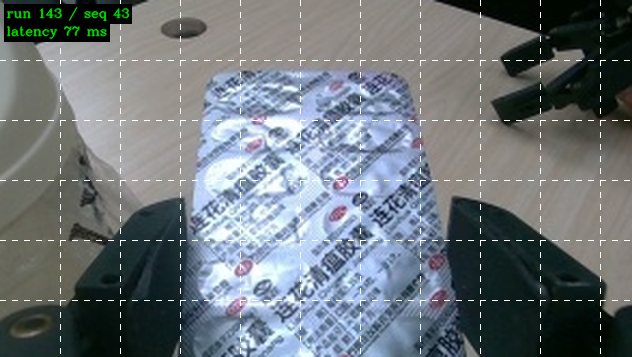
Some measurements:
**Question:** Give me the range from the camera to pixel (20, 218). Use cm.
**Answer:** 13.8 cm

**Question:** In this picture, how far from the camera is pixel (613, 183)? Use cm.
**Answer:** 36.3 cm

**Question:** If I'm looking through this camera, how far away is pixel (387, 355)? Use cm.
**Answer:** 8.9 cm

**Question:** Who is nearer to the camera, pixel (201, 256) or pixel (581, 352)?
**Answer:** pixel (581, 352)

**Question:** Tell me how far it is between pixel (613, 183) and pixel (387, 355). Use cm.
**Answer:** 34.2 cm

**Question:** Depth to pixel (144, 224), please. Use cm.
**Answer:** 8.4 cm

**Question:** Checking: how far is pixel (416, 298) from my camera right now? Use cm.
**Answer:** 9.6 cm

